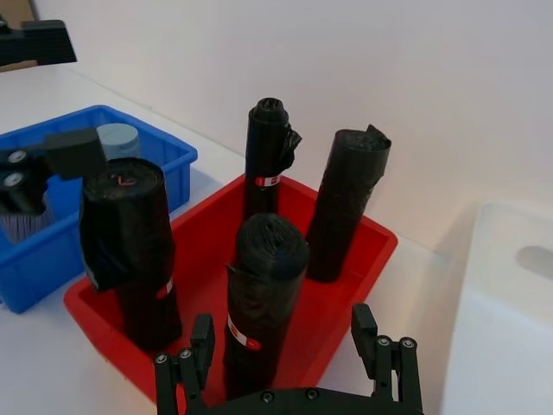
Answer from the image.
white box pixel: 497,311
